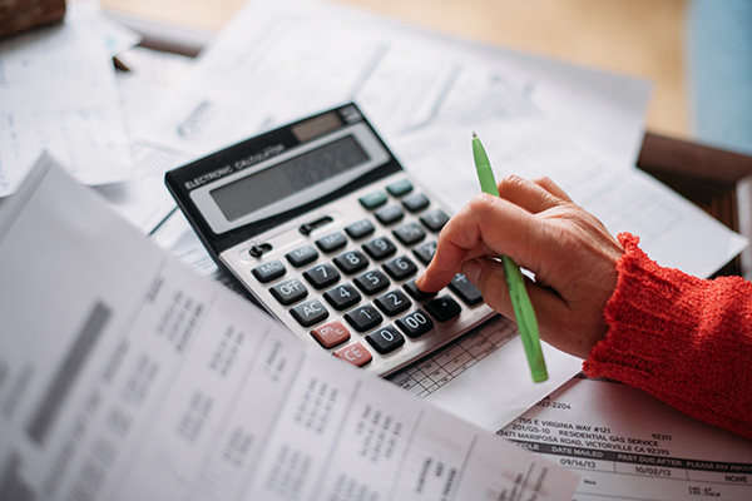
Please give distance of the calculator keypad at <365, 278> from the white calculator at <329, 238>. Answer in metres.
0.033 metres
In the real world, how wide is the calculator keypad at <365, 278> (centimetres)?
12.9 centimetres
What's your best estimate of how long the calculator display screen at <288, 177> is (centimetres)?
9.2 centimetres
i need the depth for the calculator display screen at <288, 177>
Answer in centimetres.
59.6 centimetres
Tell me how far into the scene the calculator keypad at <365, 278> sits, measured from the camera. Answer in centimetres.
55.9 centimetres
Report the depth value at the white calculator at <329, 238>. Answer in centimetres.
57.2 centimetres
